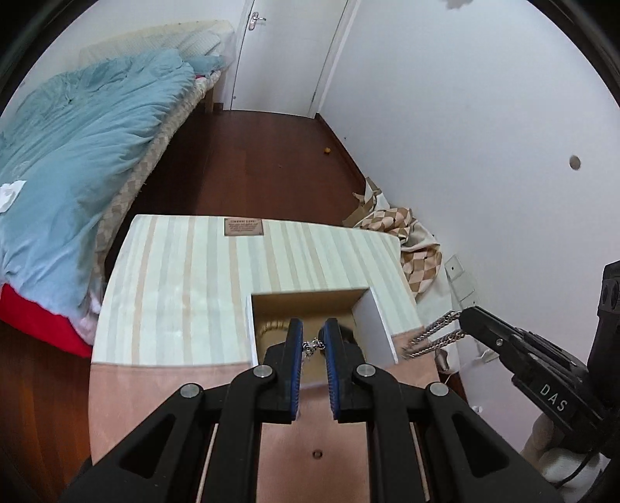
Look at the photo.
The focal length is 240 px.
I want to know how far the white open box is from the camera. 37.3 centimetres.
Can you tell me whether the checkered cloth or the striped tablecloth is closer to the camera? The striped tablecloth.
